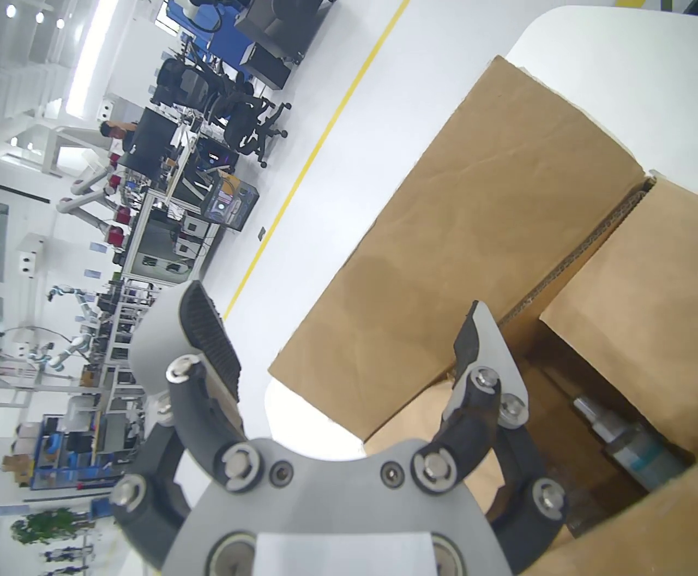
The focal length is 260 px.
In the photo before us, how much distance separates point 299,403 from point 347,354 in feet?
1.362

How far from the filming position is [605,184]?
15.2 centimetres

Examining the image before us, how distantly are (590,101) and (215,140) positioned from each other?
3.916 metres

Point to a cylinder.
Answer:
(627, 441)

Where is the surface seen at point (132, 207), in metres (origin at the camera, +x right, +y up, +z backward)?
(-2.637, 1.056, -3.198)

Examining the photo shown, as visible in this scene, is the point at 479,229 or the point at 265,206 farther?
the point at 265,206

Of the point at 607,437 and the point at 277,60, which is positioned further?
the point at 277,60

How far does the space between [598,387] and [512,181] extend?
0.238 meters

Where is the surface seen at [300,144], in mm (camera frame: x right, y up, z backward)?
(-337, 1280, -2251)

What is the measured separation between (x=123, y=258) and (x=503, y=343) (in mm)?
3807

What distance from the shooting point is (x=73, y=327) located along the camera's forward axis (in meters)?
4.290

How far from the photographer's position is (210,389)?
0.081 metres

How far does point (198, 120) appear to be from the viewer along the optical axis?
117.34 inches

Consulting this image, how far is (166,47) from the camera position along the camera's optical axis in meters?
3.792

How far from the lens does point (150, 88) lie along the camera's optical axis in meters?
3.839

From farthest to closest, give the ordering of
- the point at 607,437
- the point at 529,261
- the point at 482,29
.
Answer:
1. the point at 482,29
2. the point at 607,437
3. the point at 529,261

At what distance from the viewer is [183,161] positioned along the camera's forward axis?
2.515 m

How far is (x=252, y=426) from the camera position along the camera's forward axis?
178.2 centimetres
